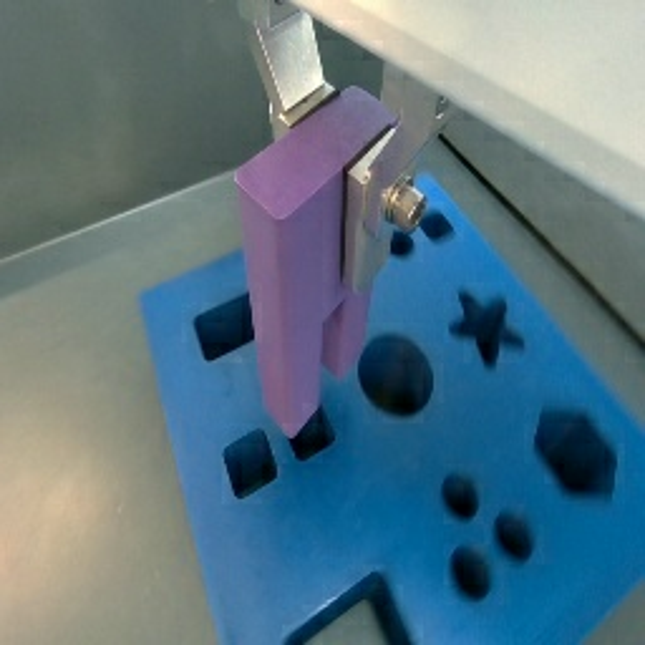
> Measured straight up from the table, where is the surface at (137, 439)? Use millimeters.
roughly 0 millimeters
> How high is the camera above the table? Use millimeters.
roughly 237 millimeters
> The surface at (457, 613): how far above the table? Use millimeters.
roughly 49 millimeters
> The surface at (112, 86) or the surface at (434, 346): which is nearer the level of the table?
the surface at (434, 346)
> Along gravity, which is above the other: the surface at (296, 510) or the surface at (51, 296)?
the surface at (296, 510)
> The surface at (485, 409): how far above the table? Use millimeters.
roughly 49 millimeters
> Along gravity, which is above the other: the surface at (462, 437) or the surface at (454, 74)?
the surface at (454, 74)
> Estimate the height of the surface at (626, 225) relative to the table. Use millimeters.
roughly 45 millimeters
